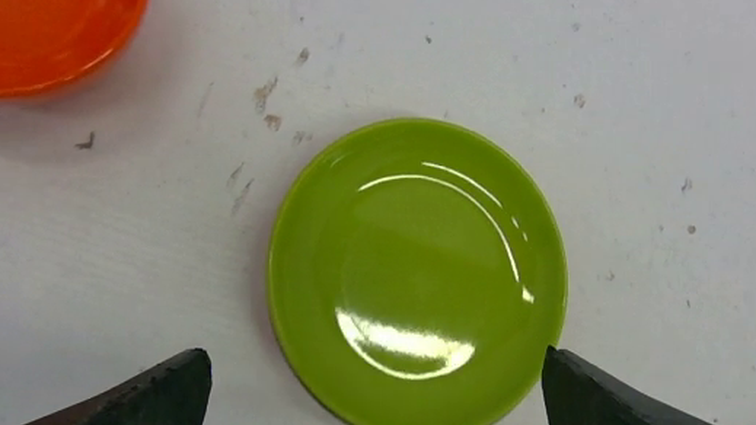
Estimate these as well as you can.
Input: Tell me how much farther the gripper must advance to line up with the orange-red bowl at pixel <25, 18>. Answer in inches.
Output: The orange-red bowl at pixel <25, 18>: 6.4 inches.
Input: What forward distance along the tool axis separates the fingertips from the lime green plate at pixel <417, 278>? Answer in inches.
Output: 4.5 inches from the fingertips.
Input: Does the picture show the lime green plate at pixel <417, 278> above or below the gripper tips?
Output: The lime green plate at pixel <417, 278> appears above the gripper tips in the picture.
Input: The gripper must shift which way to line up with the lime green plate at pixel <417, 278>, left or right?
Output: Right for the lime green plate at pixel <417, 278>.
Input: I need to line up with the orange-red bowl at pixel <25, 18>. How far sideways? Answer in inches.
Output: 5.8 inches to the left, approximately.
